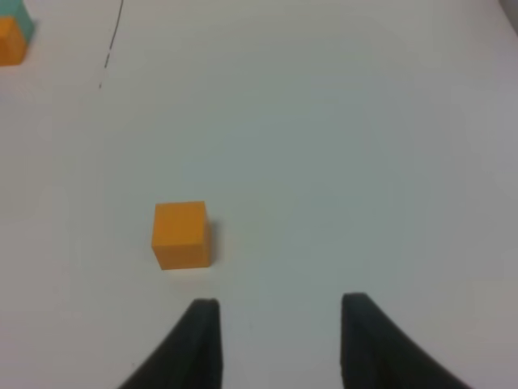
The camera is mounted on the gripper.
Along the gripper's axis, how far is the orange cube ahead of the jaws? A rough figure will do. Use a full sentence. The axial distance from the jaws to the orange cube is 24 cm.
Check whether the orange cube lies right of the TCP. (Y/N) N.
